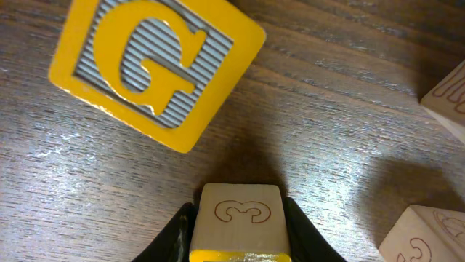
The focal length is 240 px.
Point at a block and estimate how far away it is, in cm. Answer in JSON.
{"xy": [240, 229], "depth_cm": 7.3}
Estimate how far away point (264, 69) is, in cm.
7.4
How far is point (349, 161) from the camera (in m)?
0.088
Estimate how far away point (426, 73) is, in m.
0.073
